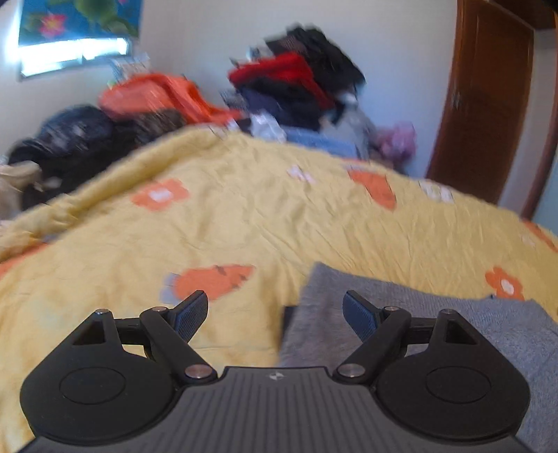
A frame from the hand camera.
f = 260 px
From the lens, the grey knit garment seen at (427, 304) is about 244 mm away.
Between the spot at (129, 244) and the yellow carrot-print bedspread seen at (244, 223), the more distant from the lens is the yellow carrot-print bedspread seen at (244, 223).
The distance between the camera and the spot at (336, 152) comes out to 735 mm.
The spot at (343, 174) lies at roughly 539 mm from the camera.
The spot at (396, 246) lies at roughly 348 mm from the camera.
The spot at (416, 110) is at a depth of 1832 mm.
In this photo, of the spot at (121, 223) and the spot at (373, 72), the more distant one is the spot at (373, 72).
